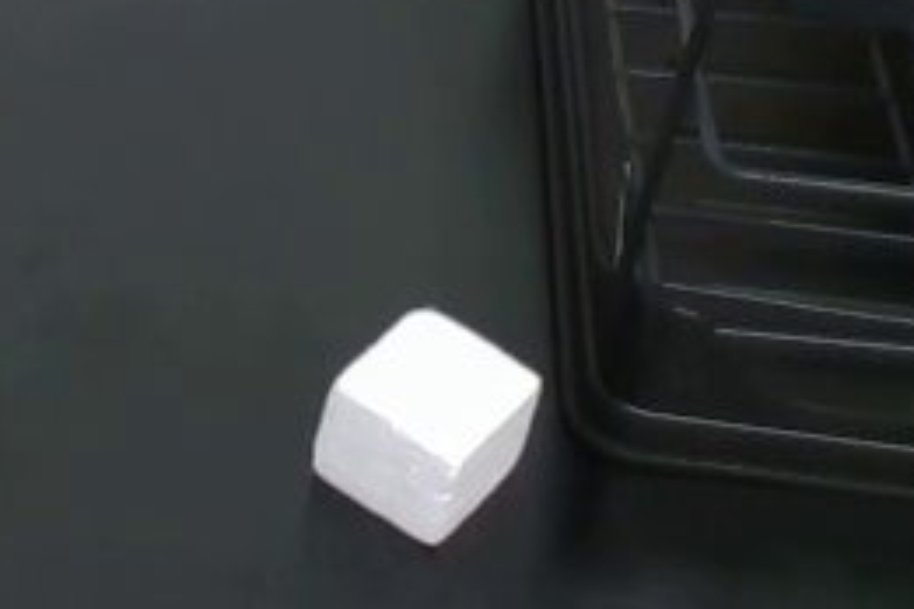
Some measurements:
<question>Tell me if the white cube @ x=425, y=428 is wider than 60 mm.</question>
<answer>no</answer>
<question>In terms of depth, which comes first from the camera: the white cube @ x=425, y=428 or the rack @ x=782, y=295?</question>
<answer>Looks like the white cube.</answer>
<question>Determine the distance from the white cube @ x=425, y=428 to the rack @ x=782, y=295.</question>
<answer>That's roughly 5 in.</answer>
